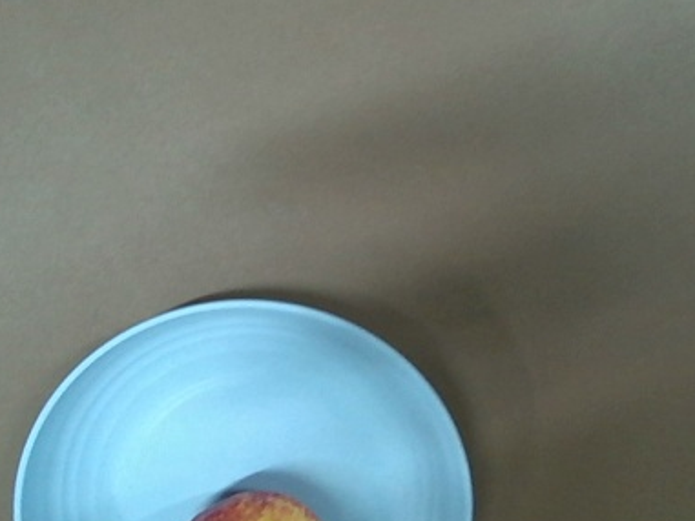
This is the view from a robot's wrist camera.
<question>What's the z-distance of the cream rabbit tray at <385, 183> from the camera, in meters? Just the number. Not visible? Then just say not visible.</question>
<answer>not visible</answer>
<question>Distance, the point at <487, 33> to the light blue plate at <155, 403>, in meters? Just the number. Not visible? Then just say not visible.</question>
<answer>0.217</answer>
